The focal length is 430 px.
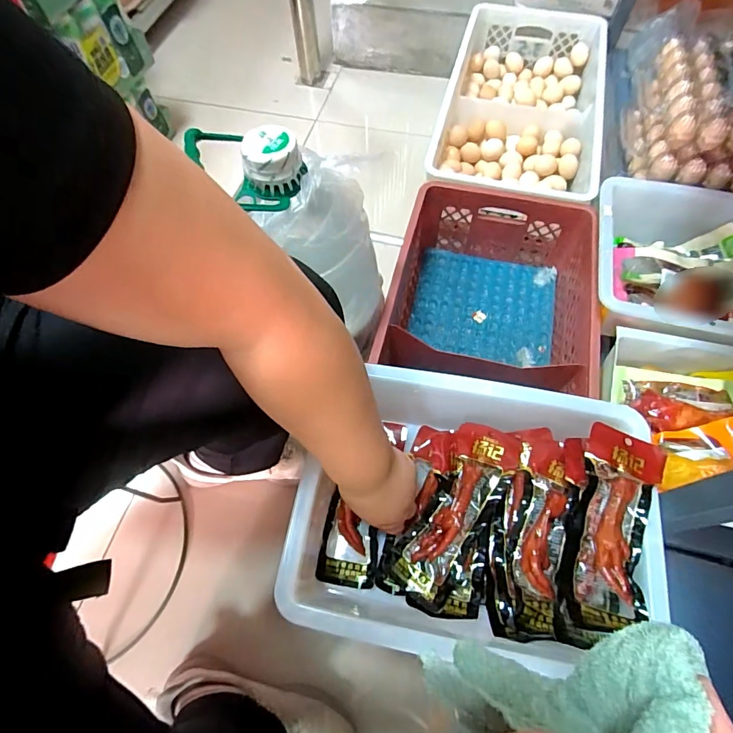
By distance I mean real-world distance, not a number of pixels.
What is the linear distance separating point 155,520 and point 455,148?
1031 mm

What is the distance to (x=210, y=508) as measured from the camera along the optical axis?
74.5 centimetres

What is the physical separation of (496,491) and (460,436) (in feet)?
0.248

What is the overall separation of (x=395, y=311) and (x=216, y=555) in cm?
55.8

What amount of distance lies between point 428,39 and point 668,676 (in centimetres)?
152.3

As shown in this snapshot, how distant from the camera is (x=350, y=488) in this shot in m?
0.406

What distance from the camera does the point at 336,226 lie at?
0.509m

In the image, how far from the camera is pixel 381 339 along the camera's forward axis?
0.706 m

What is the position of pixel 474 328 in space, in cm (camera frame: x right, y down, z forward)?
(21.8, -7.7, 86.9)

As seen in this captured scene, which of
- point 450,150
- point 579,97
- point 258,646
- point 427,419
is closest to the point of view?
point 427,419

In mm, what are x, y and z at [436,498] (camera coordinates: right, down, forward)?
(85, 160, 522)

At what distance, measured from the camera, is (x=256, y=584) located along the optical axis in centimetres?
69.7

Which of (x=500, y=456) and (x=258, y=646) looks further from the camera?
(x=258, y=646)

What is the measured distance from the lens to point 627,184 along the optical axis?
742mm

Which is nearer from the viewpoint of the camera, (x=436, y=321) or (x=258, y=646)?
(x=258, y=646)

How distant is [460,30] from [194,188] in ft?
4.442

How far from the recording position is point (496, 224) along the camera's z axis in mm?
873

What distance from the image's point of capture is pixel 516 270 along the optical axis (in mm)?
946

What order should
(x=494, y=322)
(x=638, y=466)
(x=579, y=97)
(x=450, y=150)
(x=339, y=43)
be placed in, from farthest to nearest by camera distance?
(x=339, y=43) → (x=579, y=97) → (x=450, y=150) → (x=494, y=322) → (x=638, y=466)

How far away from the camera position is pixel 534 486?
482mm

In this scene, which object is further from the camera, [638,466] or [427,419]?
[427,419]

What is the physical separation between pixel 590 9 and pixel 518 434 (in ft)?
4.017

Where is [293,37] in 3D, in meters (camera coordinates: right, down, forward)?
(-0.242, -1.086, 1.419)
